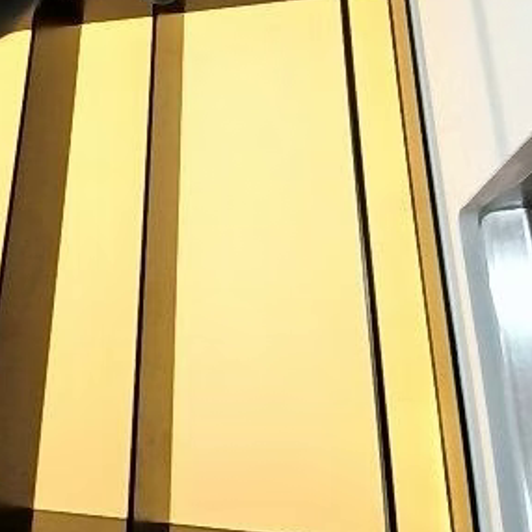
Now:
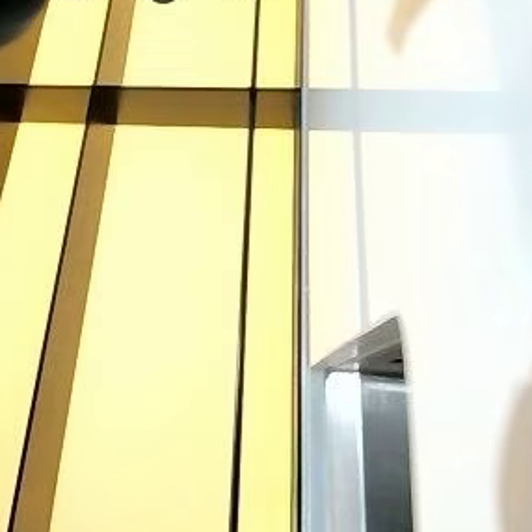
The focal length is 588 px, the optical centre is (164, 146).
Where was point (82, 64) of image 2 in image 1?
out of view
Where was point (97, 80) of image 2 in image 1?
out of view
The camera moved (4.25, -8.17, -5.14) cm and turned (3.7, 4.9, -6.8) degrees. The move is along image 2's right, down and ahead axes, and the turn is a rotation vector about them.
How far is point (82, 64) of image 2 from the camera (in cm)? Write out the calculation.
Match in image 1: out of view, so can't triangulate
Estimated depth ≈ 74.5 cm
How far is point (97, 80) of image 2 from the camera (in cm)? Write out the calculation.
Match in image 1: out of view, so can't triangulate
Estimated depth ≈ 73.2 cm
